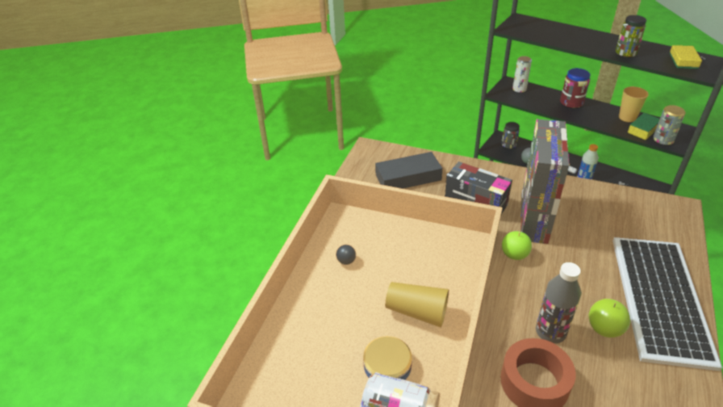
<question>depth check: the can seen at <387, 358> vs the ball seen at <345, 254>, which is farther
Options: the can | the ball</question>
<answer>the ball</answer>
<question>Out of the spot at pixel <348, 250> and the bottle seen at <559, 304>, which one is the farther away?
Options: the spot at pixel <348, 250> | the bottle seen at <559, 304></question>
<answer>the spot at pixel <348, 250></answer>
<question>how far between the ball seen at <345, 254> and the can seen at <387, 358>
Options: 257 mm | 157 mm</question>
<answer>257 mm</answer>
